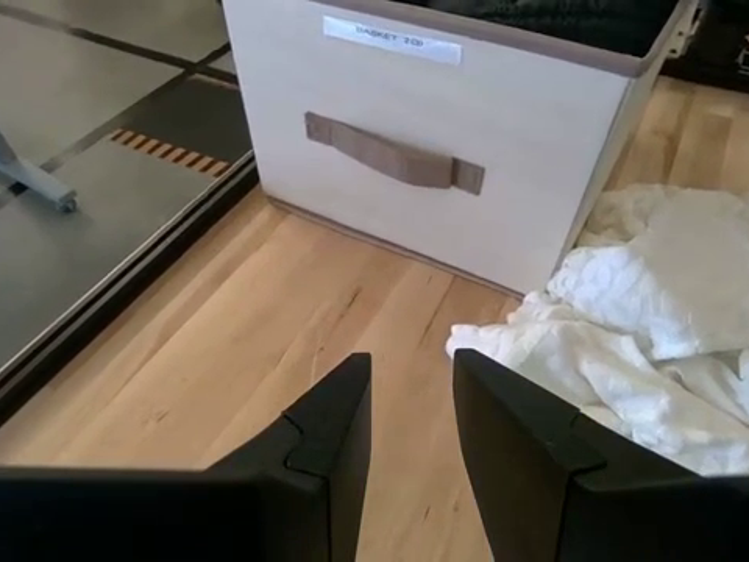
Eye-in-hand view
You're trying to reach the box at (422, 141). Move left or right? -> Right, as far as I can tell.
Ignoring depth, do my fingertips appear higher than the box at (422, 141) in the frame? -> No.
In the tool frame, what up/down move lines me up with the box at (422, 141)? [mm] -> Move 31 mm up.
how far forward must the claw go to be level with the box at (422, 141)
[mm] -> Around 263 mm to go.
